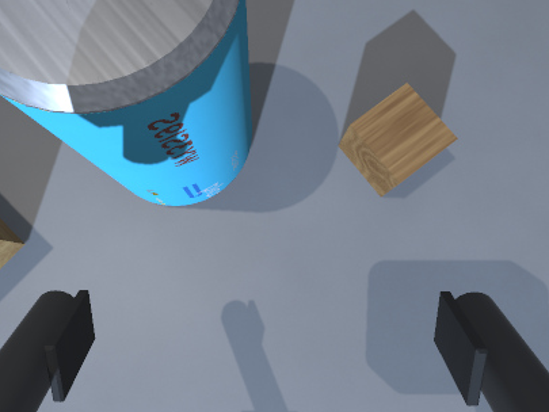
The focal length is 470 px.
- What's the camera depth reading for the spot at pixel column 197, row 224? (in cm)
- about 20.6 cm
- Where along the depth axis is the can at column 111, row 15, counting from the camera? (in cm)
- about 9.0 cm
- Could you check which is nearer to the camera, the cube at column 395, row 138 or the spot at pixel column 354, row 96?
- the cube at column 395, row 138
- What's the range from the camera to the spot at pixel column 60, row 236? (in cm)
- about 20.3 cm
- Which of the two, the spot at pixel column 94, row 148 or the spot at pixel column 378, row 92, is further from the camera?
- the spot at pixel column 378, row 92
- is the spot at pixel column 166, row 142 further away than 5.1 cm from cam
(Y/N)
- Y
